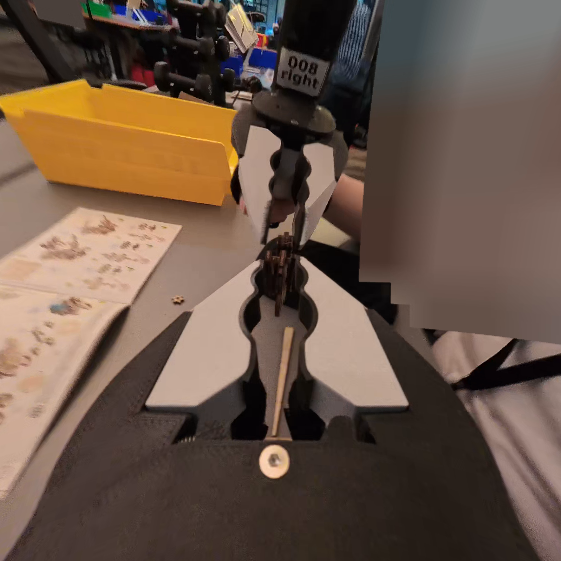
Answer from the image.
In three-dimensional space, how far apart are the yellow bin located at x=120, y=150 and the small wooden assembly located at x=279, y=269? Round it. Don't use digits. Thirty-five centimetres
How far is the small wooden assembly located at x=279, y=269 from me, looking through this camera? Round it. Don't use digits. Fifteen centimetres
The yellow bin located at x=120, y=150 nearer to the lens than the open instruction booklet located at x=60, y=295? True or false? False
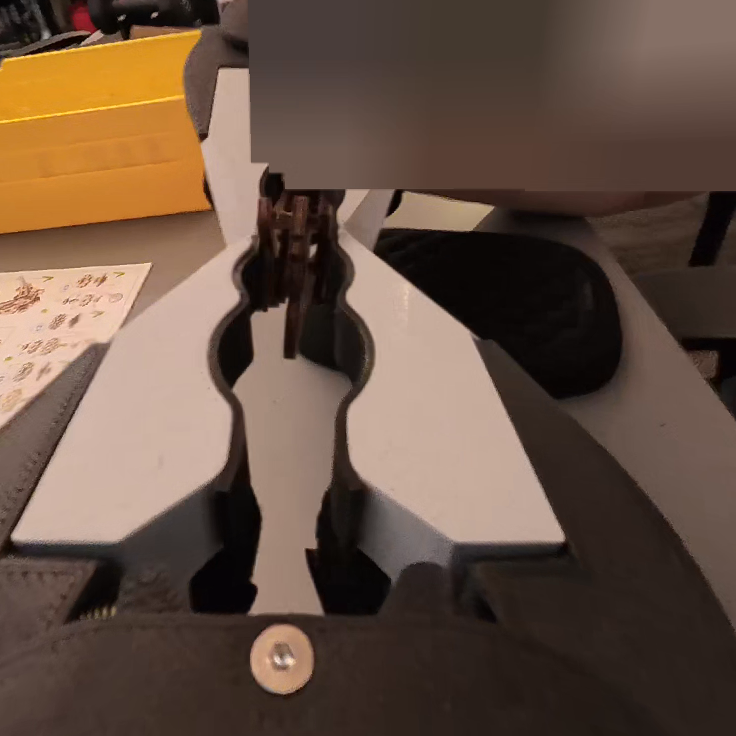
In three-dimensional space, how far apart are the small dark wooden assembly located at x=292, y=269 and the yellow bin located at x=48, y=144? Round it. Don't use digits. Thirty-six centimetres
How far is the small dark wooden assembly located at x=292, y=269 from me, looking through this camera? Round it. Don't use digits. Thirteen centimetres
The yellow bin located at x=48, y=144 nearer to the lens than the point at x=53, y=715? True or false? False
